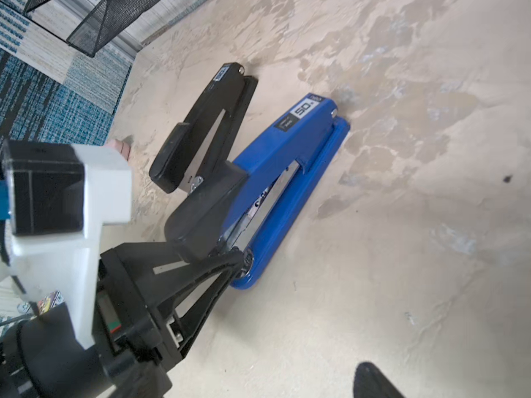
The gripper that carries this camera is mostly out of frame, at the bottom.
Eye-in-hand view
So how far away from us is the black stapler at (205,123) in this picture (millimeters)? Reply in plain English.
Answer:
Depth: 292 mm.
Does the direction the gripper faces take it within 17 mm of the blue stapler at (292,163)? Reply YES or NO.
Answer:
NO
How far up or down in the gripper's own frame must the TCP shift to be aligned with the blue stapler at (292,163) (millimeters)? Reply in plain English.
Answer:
Go 28 mm up.
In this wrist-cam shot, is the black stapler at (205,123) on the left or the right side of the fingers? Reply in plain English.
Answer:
I'm going with left.
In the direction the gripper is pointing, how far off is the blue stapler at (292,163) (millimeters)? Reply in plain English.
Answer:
Still 146 mm.
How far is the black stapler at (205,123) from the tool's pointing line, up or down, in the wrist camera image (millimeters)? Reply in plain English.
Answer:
You need 39 mm up.
